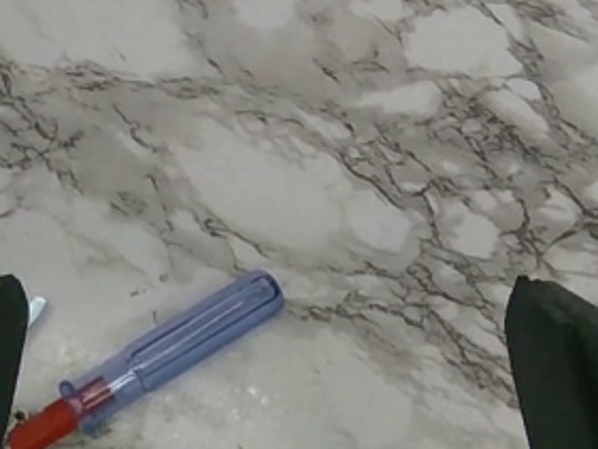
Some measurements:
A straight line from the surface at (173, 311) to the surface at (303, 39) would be 5.7 in long.
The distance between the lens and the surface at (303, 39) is 15.8 in.
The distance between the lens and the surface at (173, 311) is 14.1 in.
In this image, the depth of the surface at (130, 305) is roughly 14.0 in.
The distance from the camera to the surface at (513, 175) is 15.5 in.
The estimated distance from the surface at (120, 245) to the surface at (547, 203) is 7.8 in.
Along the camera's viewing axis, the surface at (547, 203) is 15.4 in out.
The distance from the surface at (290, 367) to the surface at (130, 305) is 2.9 in.
